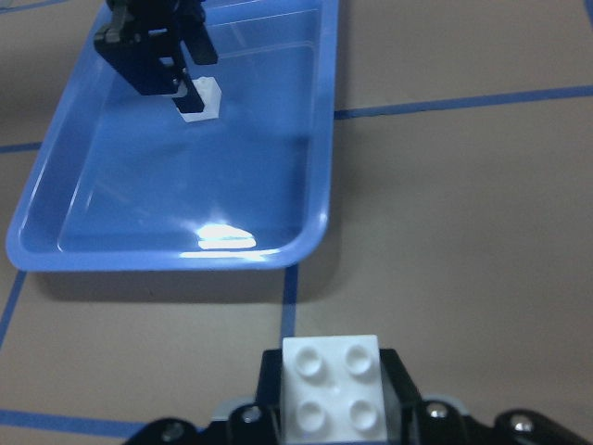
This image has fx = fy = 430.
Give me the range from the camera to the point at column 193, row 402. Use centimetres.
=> 29
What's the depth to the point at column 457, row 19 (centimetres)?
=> 38
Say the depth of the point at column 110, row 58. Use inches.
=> 11
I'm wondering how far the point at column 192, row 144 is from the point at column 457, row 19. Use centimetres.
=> 26
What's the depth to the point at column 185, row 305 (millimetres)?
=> 319
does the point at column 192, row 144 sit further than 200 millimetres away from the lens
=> Yes.
